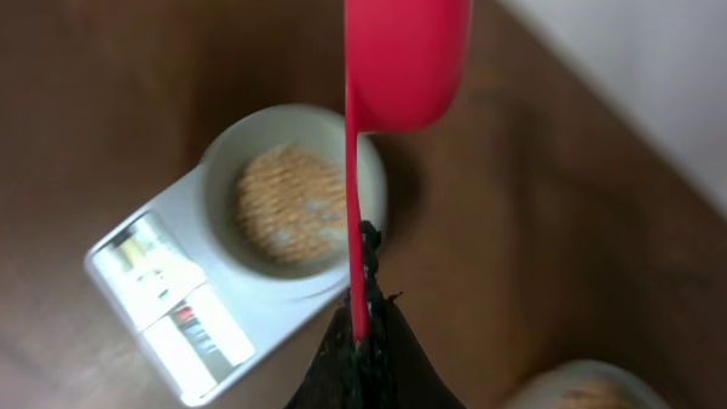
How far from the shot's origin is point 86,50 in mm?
359

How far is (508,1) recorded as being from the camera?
16.26 inches

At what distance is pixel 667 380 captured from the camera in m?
0.342

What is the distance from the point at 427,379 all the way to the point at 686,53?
0.387 m

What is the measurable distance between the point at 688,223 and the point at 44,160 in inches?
23.39

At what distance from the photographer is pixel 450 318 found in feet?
1.103

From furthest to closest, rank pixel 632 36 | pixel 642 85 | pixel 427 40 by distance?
pixel 642 85 → pixel 632 36 → pixel 427 40

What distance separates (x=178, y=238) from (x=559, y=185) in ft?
1.120

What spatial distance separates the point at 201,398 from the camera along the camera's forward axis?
29.1 centimetres

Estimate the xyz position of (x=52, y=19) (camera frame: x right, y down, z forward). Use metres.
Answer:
(-0.298, -0.177, 0.363)

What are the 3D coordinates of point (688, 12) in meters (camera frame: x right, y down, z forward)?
(0.247, -0.146, 0.298)

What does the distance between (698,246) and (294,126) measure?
388 mm

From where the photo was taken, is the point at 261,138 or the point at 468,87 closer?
the point at 261,138

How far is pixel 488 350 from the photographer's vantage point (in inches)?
13.12

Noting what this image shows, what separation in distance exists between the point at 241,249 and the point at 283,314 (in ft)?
0.201

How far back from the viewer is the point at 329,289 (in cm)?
30.5

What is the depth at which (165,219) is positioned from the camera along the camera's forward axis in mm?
311

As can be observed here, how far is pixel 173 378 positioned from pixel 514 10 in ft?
1.537

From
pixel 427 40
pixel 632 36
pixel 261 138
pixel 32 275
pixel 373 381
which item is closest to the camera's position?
pixel 373 381

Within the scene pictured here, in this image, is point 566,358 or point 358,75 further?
point 566,358

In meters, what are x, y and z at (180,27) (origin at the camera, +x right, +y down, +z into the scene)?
(-0.178, -0.173, 0.374)

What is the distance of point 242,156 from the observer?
0.977 feet

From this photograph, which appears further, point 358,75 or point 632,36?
point 632,36
